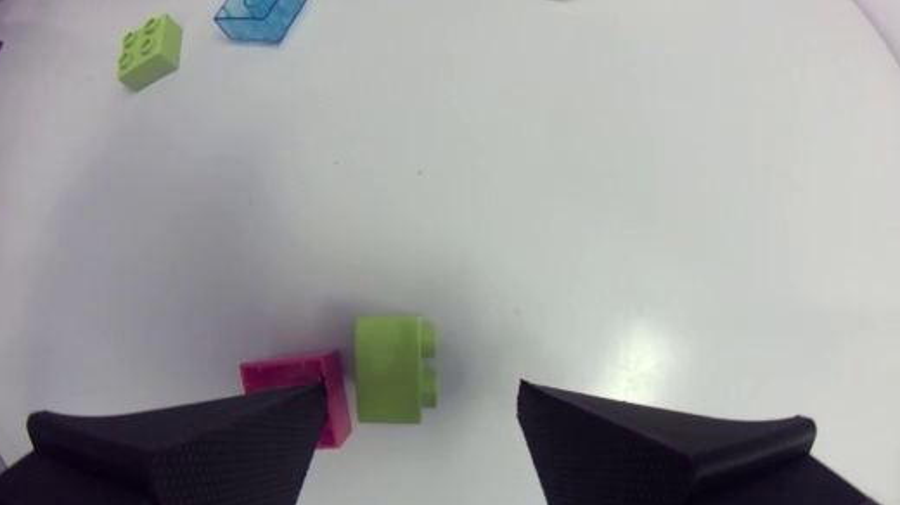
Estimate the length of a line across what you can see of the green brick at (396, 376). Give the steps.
True size ≈ 3.1 cm
Endpoints: (396, 317), (396, 422)
Apparent size = 422 − 317 = 105 px
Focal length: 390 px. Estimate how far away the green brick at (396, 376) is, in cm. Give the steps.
Distance from the camera = focal length × true size ÷ apparent size = 390 × 3.1 ÷ 105 = 11.5 cm
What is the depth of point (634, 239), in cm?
14.0
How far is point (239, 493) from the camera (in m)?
0.061
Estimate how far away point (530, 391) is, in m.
0.101
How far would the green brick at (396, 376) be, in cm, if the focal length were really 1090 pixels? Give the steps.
Distance from the camera = focal length × true size ÷ apparent size = 1090 × 3.1 ÷ 105 = 32.2 cm
